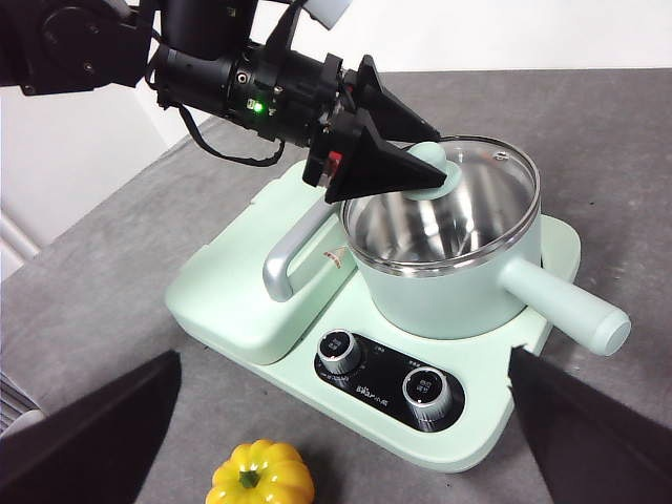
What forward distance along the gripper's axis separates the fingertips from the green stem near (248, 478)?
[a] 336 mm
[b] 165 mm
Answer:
b
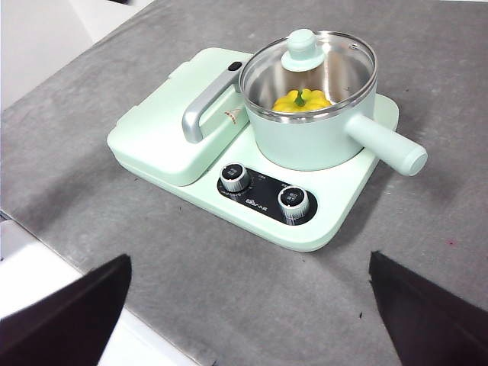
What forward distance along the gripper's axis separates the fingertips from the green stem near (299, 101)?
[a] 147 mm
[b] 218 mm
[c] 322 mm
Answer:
c
